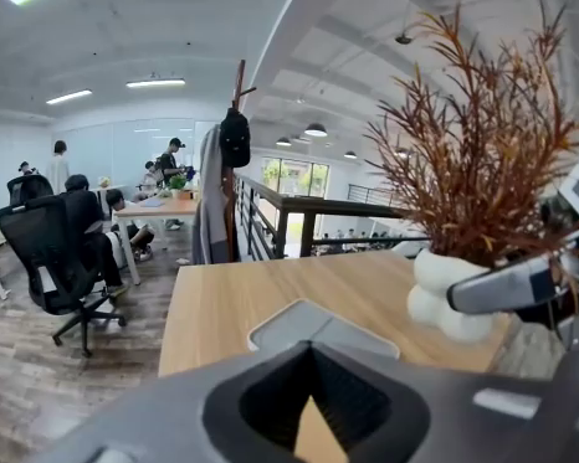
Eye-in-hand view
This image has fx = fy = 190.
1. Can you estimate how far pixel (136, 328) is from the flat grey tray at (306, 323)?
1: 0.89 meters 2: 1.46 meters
2: 1.46 meters
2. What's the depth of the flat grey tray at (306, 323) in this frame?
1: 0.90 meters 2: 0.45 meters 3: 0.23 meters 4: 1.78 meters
2: 0.45 meters
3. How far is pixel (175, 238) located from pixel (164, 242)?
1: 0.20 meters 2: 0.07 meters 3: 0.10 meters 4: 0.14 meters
1: 0.20 meters
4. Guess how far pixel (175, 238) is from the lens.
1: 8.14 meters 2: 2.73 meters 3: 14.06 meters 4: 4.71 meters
2: 2.73 meters
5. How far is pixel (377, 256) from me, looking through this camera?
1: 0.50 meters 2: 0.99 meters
2: 0.99 meters
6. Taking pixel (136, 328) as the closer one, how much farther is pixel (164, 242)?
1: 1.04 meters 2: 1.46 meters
2: 1.46 meters
